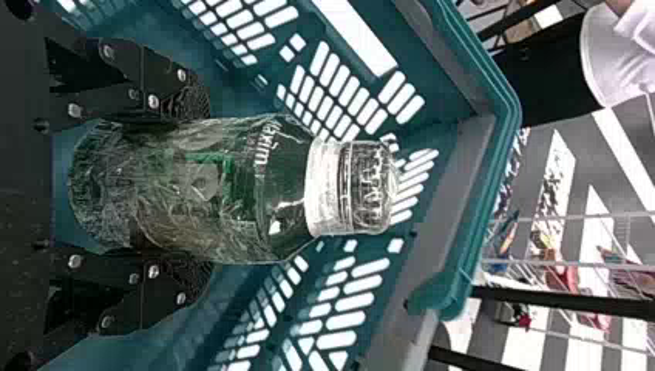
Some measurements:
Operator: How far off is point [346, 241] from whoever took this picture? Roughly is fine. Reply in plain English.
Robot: 29 cm, roughly.
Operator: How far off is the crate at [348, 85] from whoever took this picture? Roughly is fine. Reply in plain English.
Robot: 32 cm, roughly.
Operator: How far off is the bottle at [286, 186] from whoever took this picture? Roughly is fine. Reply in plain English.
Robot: 14 cm, roughly.
